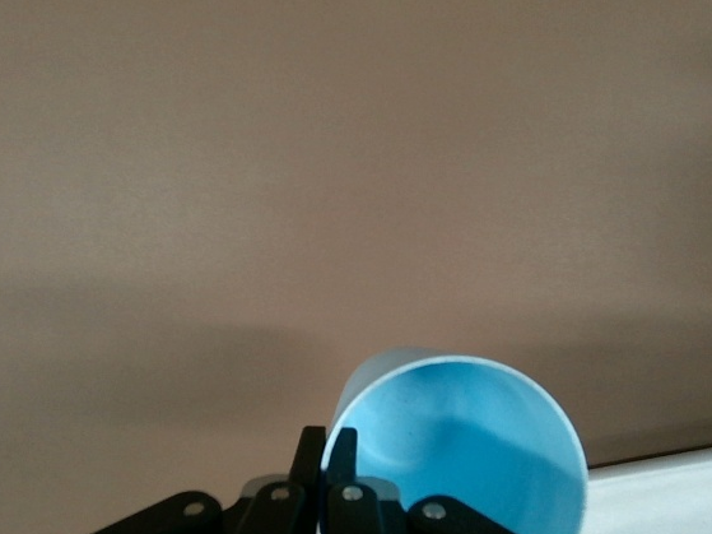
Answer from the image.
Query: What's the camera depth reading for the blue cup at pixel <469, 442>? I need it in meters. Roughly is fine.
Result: 0.19
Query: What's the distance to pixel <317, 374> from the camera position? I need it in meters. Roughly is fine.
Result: 0.37
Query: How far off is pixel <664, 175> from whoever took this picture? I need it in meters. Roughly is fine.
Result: 0.36
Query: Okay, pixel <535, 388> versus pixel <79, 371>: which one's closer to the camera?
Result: pixel <535, 388>
